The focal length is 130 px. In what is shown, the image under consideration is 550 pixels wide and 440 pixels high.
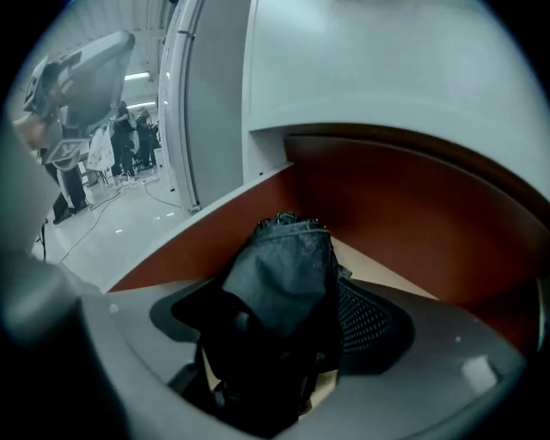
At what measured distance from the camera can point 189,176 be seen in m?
0.396

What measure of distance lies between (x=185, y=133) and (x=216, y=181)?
0.676 ft

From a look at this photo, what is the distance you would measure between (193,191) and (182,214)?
0.173m

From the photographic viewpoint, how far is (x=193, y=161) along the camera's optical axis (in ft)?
1.265

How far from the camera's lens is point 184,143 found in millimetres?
339

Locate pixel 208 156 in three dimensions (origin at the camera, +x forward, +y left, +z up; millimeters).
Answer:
(415, 238, 220)

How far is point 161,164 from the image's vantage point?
1.974 m

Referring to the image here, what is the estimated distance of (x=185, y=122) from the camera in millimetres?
312

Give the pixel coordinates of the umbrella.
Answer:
(289, 266)

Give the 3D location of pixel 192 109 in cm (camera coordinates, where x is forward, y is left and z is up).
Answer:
(30.4, 26.5, 34.8)

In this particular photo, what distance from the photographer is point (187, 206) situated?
0.427 metres

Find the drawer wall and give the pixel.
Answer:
[412, 215]

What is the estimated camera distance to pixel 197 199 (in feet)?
1.484

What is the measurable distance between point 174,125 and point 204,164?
6.51 inches

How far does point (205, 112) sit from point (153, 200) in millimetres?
677

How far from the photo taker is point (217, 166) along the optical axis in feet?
1.490
